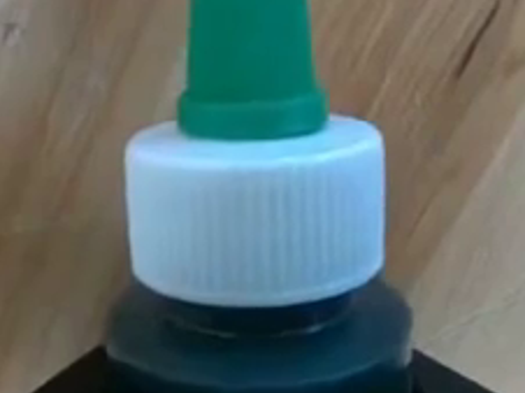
The span of the white cap near [256, 210] from edge to edge is 1.5 cm.
At full length, the white cap near [256, 210] measures close to 2.6 cm.
